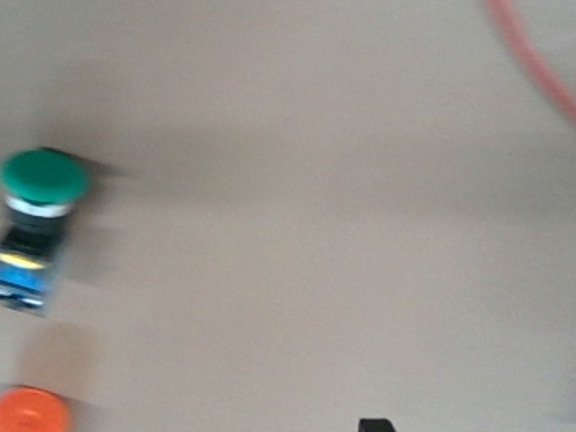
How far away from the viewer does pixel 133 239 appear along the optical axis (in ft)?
1.06

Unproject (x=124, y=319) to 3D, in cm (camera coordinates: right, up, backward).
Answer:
(-9.3, -5.9, -35.1)

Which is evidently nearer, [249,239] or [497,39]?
[497,39]

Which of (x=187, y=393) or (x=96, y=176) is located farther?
(x=187, y=393)

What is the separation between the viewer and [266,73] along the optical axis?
277mm

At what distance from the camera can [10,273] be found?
292mm

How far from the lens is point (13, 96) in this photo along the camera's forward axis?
0.28m

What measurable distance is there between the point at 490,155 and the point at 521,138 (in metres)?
0.01

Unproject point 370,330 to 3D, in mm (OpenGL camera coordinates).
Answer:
(45, -63, -356)

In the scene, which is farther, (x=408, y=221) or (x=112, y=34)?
(x=408, y=221)

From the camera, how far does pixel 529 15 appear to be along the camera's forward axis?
0.27 m

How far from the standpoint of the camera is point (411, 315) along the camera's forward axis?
0.35 meters

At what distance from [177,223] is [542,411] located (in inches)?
9.59

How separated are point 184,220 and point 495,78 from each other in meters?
0.16

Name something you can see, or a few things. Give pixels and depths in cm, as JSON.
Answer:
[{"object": "green-capped button", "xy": [36, 226], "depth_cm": 28.4}]

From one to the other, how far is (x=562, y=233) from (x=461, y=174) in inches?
2.44

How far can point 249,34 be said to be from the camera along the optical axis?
0.880 feet

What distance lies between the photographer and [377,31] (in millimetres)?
269
